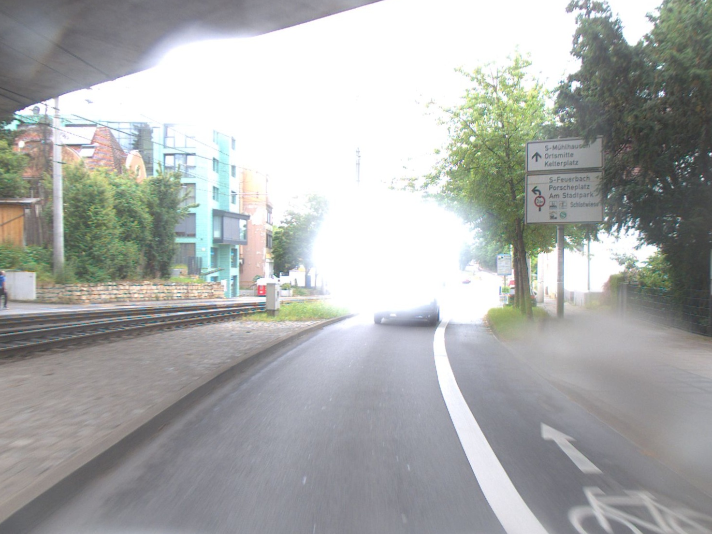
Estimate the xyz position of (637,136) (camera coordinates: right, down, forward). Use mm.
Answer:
(6395, -2828, 17937)

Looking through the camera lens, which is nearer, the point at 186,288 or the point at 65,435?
the point at 65,435

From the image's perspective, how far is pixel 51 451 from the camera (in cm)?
579

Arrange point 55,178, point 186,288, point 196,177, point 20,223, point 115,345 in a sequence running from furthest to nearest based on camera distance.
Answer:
point 196,177
point 186,288
point 55,178
point 20,223
point 115,345

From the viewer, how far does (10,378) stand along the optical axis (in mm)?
9759

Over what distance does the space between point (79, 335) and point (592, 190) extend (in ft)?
43.1

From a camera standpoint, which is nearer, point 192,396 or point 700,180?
point 192,396

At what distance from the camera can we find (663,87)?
18841 mm

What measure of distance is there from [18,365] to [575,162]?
14.4 metres

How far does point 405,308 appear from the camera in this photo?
24043 millimetres

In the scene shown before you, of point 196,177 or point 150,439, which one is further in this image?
point 196,177

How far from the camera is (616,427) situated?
25.7ft

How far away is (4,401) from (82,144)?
62.7 metres

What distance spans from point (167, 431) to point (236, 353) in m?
5.72

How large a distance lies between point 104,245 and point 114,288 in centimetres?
291

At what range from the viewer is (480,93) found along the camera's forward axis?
27623mm

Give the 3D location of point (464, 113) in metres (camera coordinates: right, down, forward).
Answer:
(3.24, -4.38, 23.39)

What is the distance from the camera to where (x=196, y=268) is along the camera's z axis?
75.7 m

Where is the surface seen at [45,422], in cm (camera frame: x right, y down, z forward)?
(-279, 133, 694)

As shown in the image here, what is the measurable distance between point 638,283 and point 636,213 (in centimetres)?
1329

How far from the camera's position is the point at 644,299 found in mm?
26112

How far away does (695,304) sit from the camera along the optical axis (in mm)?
20268

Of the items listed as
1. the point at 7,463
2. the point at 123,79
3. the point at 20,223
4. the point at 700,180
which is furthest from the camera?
the point at 20,223
